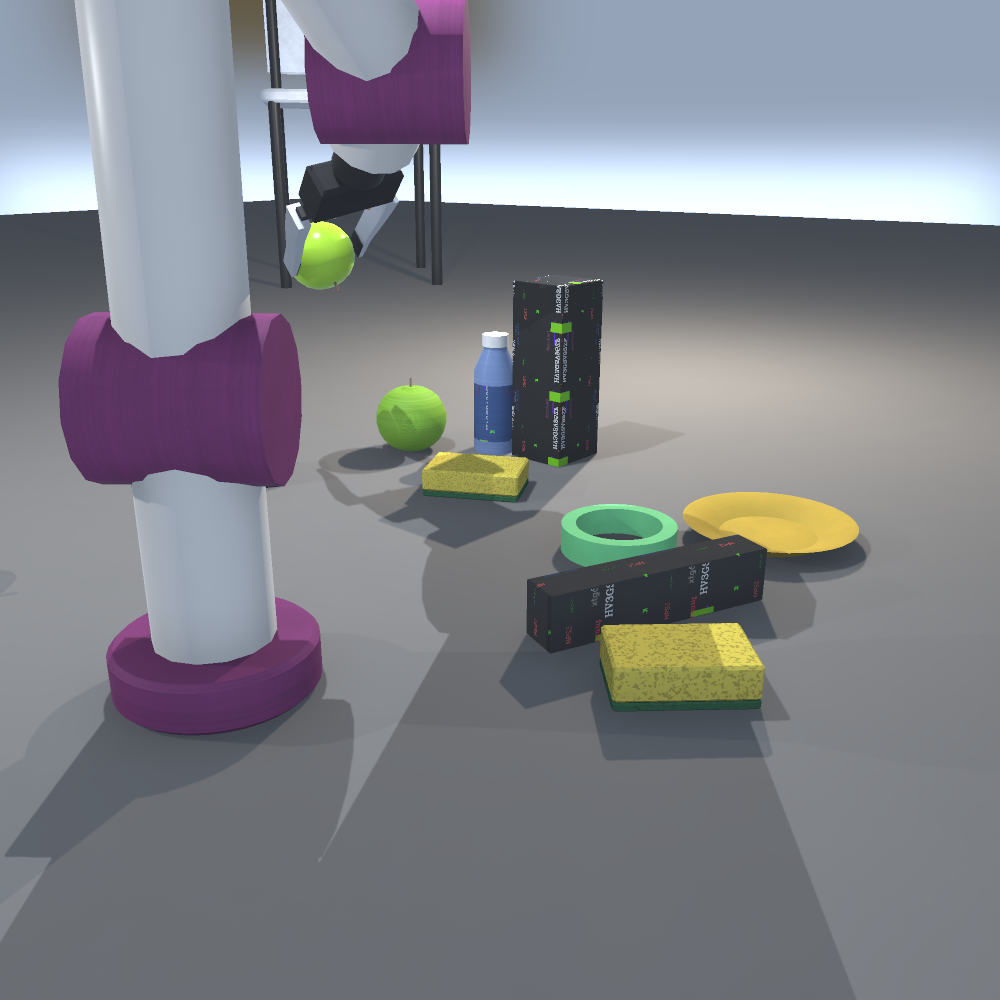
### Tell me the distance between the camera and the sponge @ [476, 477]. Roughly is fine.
~98 centimetres.

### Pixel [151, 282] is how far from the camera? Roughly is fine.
~53 centimetres.

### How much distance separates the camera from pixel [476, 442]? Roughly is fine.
~114 centimetres.

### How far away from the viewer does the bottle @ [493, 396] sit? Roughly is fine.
~111 centimetres.

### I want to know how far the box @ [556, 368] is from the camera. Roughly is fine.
~106 centimetres.

